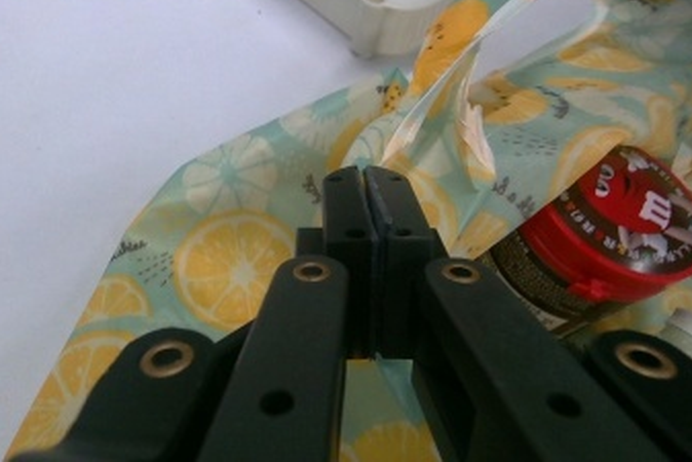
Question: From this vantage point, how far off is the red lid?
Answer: 6 inches.

